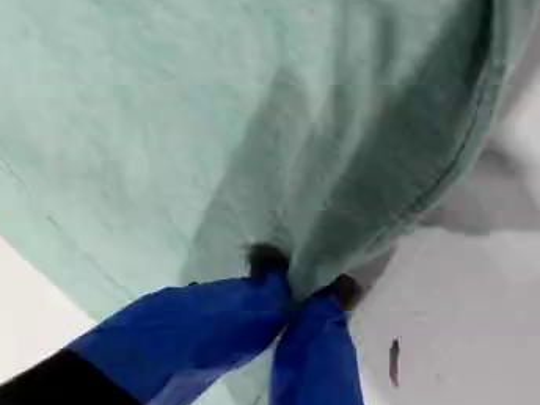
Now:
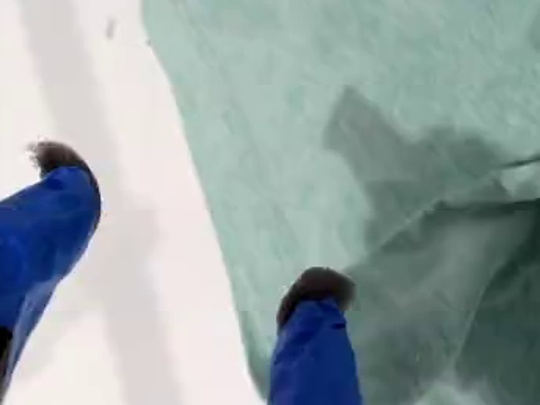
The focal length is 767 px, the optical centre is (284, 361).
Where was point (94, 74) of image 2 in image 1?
out of view
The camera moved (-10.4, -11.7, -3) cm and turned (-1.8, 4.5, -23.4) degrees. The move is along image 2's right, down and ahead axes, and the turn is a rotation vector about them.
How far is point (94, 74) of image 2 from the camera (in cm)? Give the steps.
Same point in image 1: out of view, so can't triangulate
Depth by eye ~ 31.4 cm
